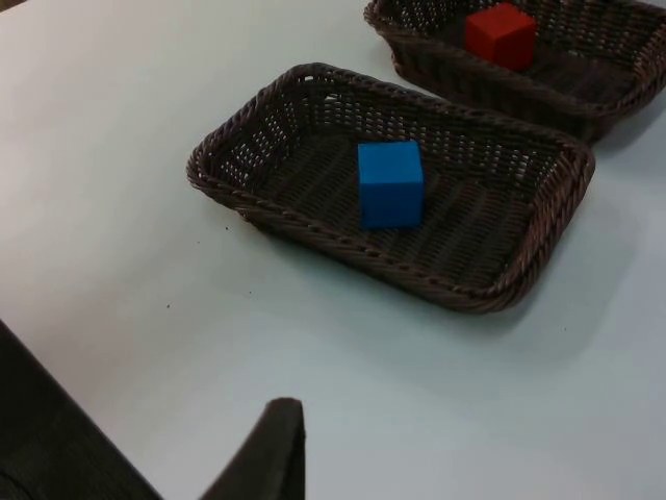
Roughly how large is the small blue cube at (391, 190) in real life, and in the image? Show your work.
Actual size ≈ 6.9 cm
Opposite edges: (389, 143), (393, 227)
Apparent size = √((393 − 389)² + (227 − 143)²) = 84 px
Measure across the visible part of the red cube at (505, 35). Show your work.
Actual size ≈ 6.8 cm
Opposite edges: (465, 31), (535, 39)
Apparent size = √((535 − 465)² + (39 − 31)²) = 70 px
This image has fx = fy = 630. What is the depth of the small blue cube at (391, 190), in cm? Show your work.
Distance from the camera = focal length × actual size / apparent size = 630 × 6.9 / 84 = 51.8 cm
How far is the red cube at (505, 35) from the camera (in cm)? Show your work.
Distance from the camera = focal length × actual size / apparent size = 630 × 6.8 / 70 = 61.2 cm
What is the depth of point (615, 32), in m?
0.65
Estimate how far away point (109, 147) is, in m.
0.65
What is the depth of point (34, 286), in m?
0.53
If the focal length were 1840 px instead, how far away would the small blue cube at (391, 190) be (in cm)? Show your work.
Distance from the camera = focal length × actual size / apparent size = 1840 × 6.9 / 84 = 151.1 cm
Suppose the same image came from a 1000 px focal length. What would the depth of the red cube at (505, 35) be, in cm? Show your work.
Distance from the camera = focal length × actual size / apparent size = 1000 × 6.8 / 70 = 97.1 cm
